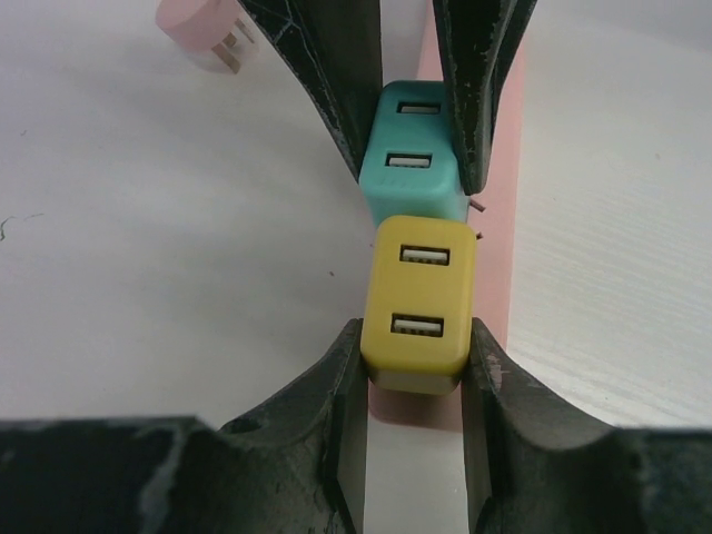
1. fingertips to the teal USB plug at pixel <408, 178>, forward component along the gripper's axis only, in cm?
approx. 1.5 centimeters
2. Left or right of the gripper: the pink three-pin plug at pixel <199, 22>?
left
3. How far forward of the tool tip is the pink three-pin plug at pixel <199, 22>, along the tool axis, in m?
approx. 0.135 meters
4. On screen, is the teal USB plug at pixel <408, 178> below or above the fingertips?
above
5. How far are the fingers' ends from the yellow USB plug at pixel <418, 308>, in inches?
approx. 1.5 inches
